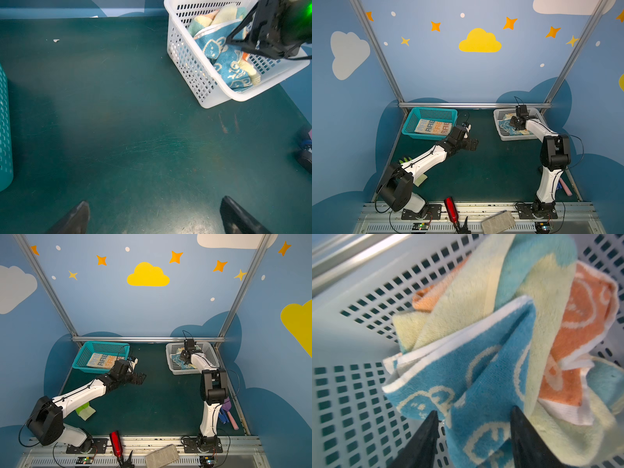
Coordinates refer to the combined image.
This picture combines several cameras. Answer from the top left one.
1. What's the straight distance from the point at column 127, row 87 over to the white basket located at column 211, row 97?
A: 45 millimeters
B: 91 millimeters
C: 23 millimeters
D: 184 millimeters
D
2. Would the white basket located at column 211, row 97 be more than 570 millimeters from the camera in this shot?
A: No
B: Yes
A
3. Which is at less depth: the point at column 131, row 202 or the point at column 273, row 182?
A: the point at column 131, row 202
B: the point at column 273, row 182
A
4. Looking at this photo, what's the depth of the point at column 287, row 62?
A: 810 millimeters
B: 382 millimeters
B
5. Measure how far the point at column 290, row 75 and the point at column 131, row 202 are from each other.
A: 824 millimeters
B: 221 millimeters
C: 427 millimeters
C
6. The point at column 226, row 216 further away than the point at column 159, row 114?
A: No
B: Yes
A
